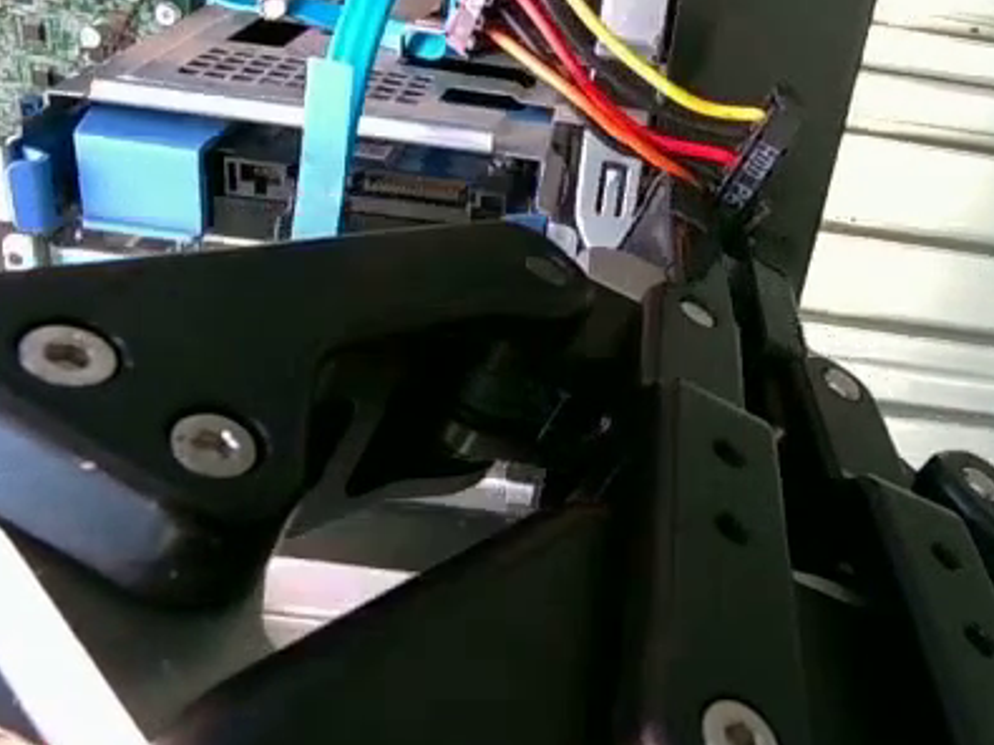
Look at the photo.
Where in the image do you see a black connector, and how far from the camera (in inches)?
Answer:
(748, 164), 6.3 in
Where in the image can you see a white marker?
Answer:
I don't see a white marker.
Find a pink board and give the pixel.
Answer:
I'd need a view that shows the pink board, and this one doesn't.
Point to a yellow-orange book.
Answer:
There isn't a yellow-orange book in this view.
